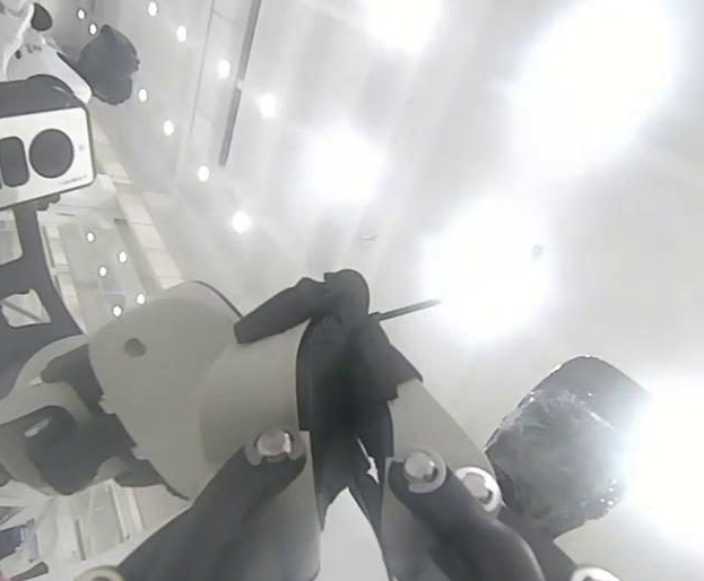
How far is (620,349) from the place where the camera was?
151.47 inches

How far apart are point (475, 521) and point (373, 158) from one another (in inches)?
204.21

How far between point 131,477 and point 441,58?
501.9cm

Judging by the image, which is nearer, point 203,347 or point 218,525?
point 218,525

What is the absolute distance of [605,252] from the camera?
3.907 metres

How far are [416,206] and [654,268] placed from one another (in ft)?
6.789

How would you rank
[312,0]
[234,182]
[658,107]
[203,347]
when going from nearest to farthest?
[203,347], [658,107], [312,0], [234,182]

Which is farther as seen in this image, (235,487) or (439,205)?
(439,205)

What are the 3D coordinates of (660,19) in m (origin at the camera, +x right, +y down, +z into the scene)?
(2.171, -1.860, 3.718)

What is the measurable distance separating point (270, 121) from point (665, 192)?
4.085 metres

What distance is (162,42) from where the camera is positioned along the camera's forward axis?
23.320 ft

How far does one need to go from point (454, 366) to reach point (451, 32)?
2.934 m

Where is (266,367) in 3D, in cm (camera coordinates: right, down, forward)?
(-2.0, 1.9, 11.8)

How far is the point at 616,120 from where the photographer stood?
12.663ft

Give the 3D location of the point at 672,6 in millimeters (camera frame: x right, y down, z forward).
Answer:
(2228, -1928, 3676)

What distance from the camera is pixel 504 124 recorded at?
434.5cm

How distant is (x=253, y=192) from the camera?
6177mm

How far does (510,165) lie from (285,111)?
8.853 feet

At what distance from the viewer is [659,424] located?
23.46 inches

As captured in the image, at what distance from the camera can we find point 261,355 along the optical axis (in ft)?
0.393

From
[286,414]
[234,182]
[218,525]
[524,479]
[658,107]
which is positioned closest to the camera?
[218,525]

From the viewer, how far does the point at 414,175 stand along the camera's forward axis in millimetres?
4844

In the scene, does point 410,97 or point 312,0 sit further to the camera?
point 312,0
